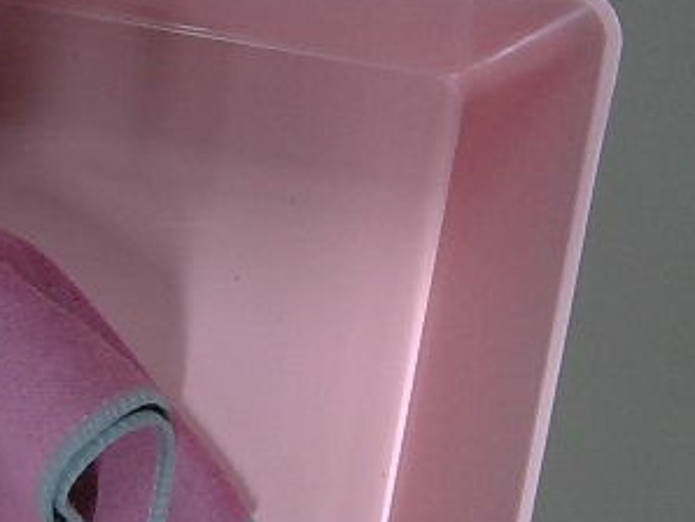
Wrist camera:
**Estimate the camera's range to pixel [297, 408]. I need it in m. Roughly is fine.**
0.38 metres

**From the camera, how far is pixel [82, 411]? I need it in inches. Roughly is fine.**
11 inches

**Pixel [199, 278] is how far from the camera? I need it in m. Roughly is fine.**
0.37 metres

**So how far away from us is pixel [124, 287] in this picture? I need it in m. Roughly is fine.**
0.36 metres

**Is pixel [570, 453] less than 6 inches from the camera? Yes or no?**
no

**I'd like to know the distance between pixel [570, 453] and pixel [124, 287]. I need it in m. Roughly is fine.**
0.17 metres

